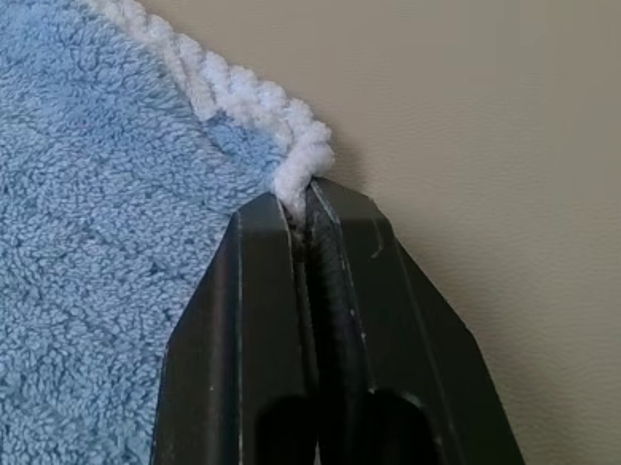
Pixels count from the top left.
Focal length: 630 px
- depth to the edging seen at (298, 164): 3.8 in
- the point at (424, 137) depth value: 4.5 in
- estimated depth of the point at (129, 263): 3.7 in
